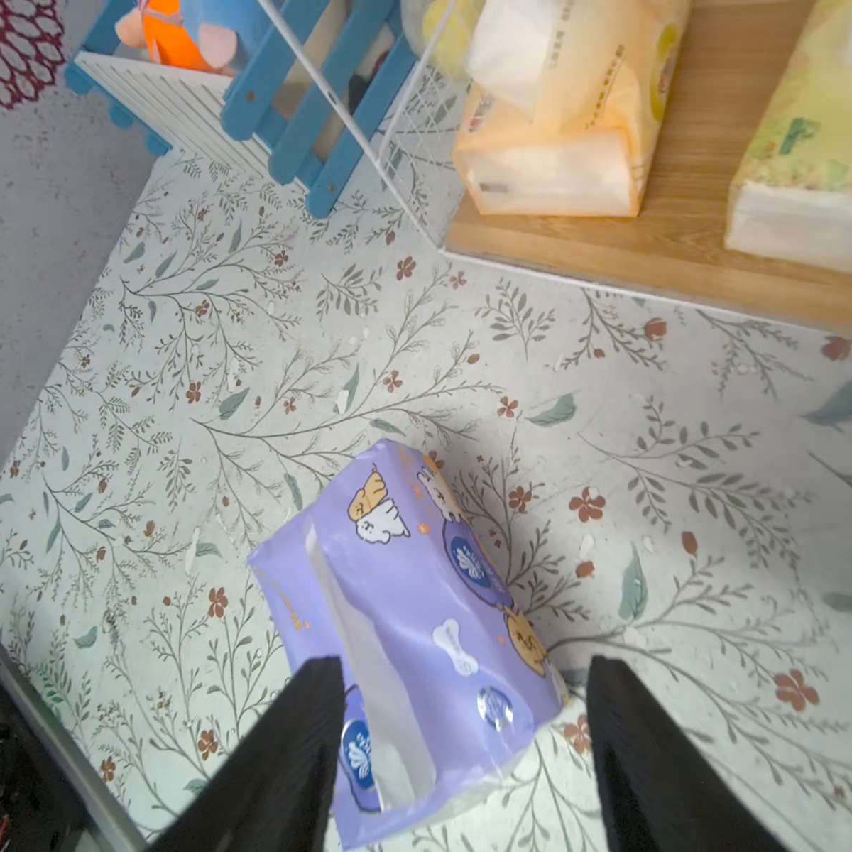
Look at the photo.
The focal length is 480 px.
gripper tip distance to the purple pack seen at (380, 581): 0.12 m
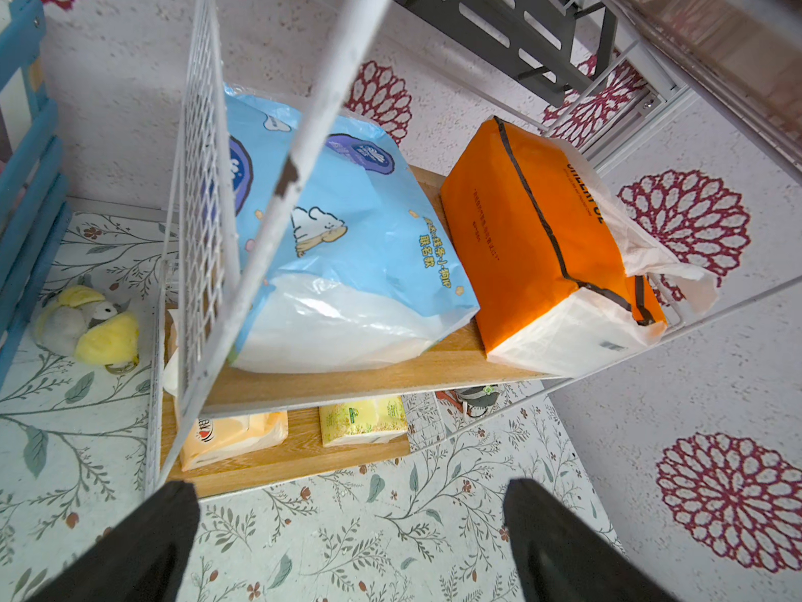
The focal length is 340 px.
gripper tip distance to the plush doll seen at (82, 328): 0.31 m
